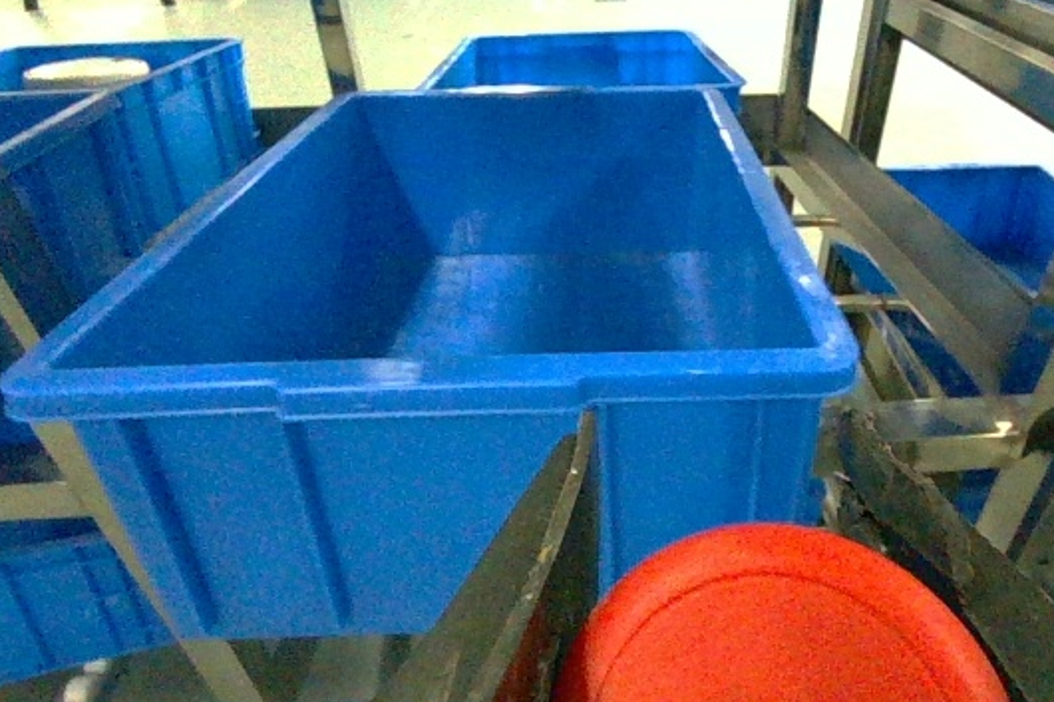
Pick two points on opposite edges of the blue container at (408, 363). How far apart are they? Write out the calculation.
True size ≈ 35.4 cm
Opposite edges: (98, 472), (793, 230)
Size in the image = √((793 - 98)² + (472 - 230)²) = 736 px
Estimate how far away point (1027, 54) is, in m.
0.782
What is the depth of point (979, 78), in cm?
87.7
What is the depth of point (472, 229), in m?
0.799
